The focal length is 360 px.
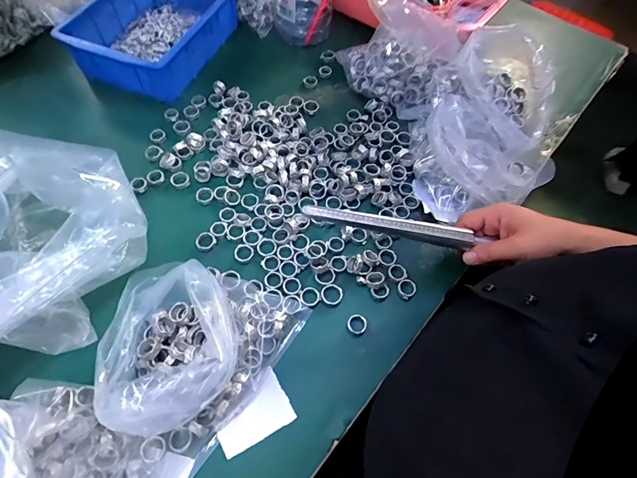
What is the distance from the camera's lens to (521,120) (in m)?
0.485

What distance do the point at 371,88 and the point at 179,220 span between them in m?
0.336

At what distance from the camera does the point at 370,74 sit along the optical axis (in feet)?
1.789

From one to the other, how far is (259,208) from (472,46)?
0.351 m

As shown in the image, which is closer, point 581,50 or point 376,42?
point 376,42

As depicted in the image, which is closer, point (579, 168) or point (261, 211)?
point (261, 211)

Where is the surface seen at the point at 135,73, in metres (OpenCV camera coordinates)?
(-0.259, -0.234, 0.512)

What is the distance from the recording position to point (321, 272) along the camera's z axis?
0.414 m

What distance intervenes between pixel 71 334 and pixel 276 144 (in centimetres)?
32.5

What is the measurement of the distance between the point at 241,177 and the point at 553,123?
48.7 centimetres

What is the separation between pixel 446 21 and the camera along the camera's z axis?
654mm

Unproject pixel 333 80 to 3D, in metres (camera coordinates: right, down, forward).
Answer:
(0.025, -0.258, 0.590)

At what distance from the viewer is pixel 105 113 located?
54.2 cm

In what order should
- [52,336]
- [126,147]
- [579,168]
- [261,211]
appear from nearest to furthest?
[52,336] < [261,211] < [126,147] < [579,168]

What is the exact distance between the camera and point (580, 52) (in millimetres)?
680

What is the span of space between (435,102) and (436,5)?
270 mm

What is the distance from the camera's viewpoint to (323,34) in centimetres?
62.2

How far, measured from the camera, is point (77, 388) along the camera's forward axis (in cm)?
34.3

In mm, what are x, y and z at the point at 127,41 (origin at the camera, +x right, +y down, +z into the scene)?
(-303, -313, 575)

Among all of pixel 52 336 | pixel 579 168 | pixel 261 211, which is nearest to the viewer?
pixel 52 336

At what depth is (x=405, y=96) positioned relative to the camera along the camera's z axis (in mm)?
554

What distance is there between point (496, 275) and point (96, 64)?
0.585 metres
